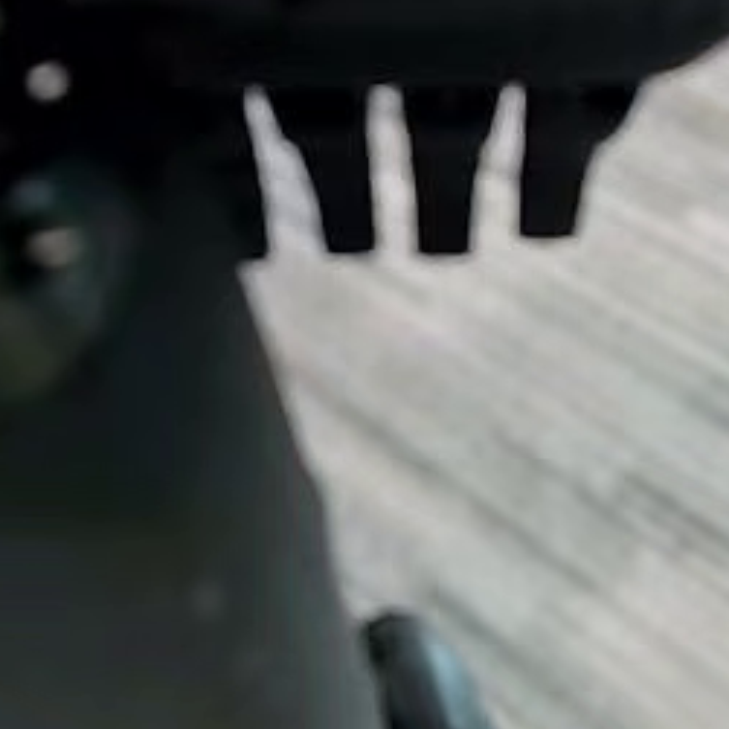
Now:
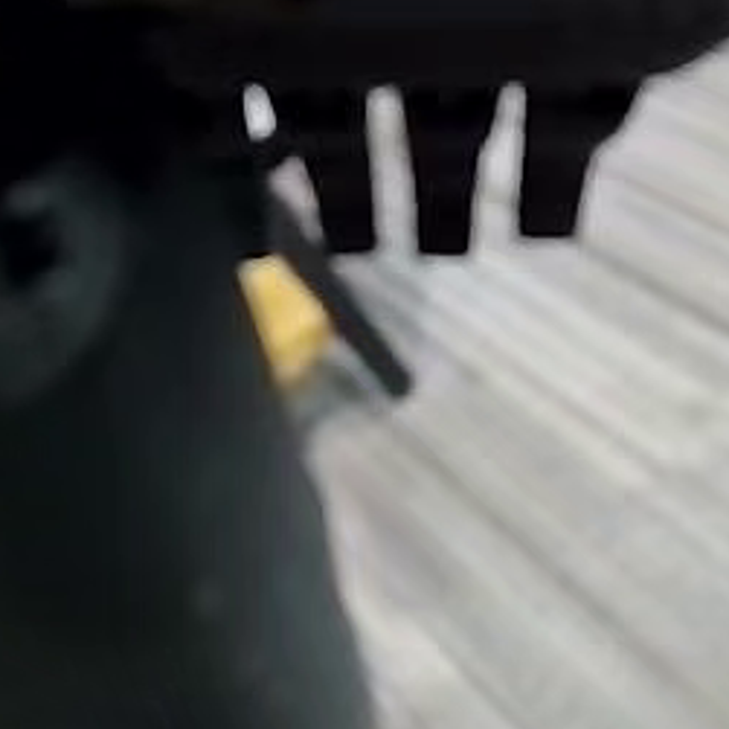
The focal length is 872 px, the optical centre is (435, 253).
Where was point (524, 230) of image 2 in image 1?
on the gripper
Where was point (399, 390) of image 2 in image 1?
hidden
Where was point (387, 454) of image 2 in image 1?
hidden
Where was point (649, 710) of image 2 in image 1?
[419, 510]
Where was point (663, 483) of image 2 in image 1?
[429, 313]
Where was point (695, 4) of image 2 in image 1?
on the gripper
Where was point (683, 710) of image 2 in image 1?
[449, 505]
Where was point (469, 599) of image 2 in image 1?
hidden
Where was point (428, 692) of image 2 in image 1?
hidden
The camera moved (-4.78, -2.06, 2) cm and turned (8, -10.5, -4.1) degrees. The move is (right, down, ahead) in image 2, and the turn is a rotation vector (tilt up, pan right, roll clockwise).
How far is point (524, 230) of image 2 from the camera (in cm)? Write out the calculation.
In image 1: it moves with the camera, so can't triangulate
Estimated depth ≈ 12.7 cm
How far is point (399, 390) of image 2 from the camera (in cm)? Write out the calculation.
In image 1: hidden, so can't triangulate
Estimated depth ≈ 63.9 cm
